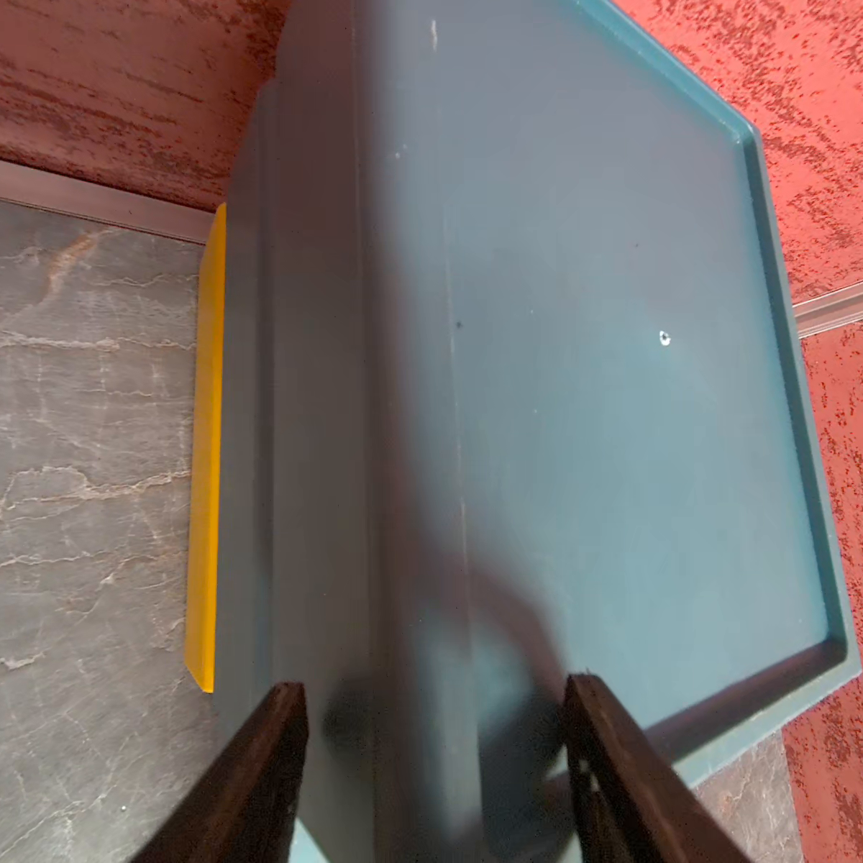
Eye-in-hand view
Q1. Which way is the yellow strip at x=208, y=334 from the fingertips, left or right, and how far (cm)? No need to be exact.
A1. About 11 cm to the left, I think.

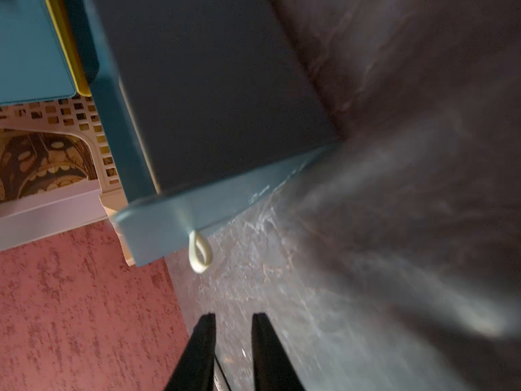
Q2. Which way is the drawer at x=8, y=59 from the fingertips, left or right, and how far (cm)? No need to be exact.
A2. About 17 cm to the left, I think.

